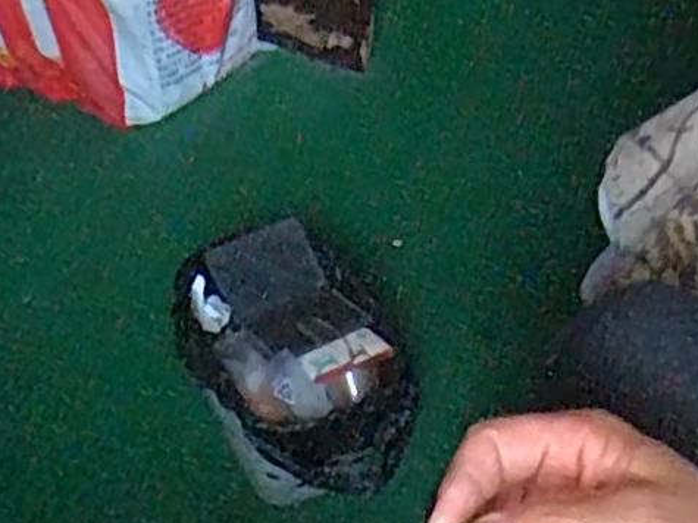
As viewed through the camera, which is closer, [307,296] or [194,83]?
[307,296]

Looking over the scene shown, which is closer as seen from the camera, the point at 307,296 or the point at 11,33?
the point at 307,296

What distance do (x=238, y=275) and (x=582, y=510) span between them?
69.9cm

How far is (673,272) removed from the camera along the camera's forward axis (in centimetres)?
69.1

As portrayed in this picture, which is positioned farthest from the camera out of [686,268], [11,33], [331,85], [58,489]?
[331,85]

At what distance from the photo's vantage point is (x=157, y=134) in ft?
4.76

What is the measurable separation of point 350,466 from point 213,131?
79.7 cm

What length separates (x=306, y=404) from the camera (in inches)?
33.81

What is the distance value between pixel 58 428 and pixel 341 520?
26.9 cm

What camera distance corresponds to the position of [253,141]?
5.025 ft

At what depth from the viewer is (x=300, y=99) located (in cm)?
156.3

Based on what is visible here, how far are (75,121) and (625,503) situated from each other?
4.119 feet

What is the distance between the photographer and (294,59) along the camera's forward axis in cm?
154.4

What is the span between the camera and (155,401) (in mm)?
846

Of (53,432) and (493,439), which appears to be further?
(53,432)

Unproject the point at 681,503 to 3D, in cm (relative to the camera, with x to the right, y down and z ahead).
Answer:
(11.8, 8.6, 31.6)

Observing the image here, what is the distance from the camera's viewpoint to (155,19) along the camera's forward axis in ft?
4.39

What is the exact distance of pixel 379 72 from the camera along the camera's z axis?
5.050 ft

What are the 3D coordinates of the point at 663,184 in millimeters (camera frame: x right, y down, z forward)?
(220, -54, 622)

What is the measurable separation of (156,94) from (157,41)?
0.09 m

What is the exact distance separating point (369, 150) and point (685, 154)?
97.9cm

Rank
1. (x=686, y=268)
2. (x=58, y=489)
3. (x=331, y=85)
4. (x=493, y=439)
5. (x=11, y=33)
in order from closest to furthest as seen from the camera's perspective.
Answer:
1. (x=493, y=439)
2. (x=686, y=268)
3. (x=58, y=489)
4. (x=11, y=33)
5. (x=331, y=85)

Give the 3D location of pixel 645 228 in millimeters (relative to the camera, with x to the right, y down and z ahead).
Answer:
(217, -24, 651)
